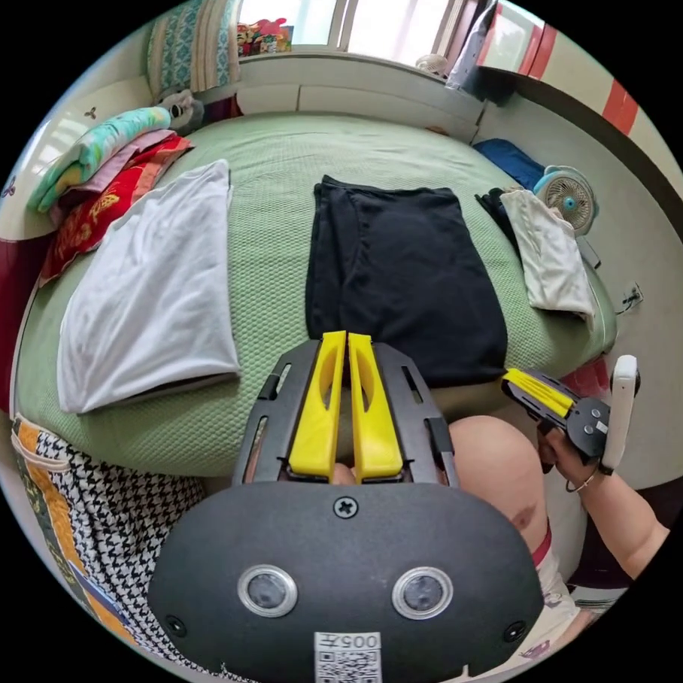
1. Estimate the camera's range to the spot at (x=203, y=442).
9.0 inches
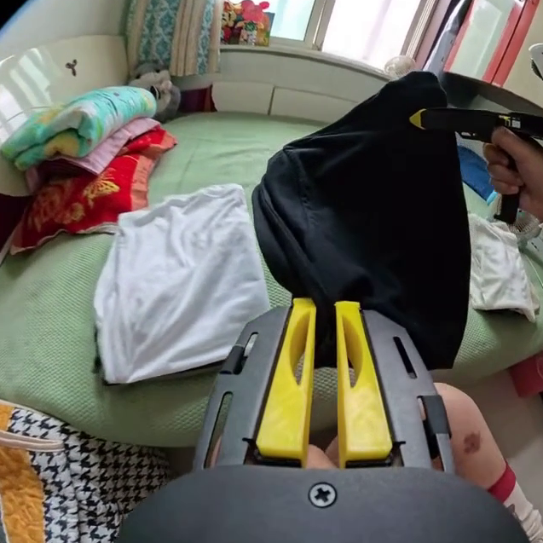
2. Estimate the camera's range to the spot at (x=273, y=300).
19.6 inches
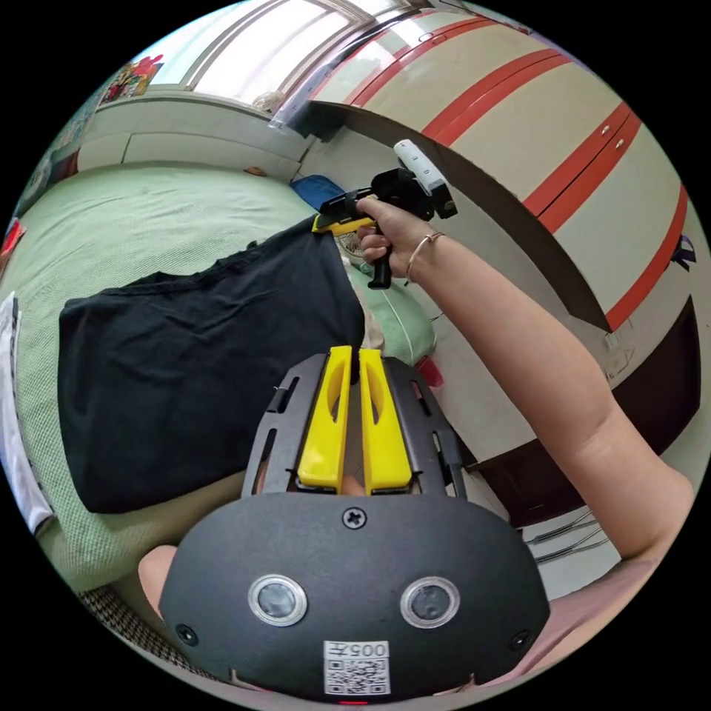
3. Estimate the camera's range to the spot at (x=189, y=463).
8.8 inches
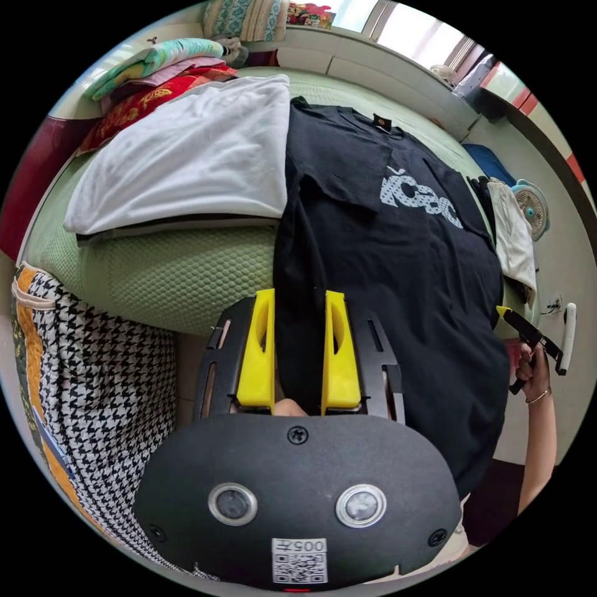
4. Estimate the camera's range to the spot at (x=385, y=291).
8.7 inches
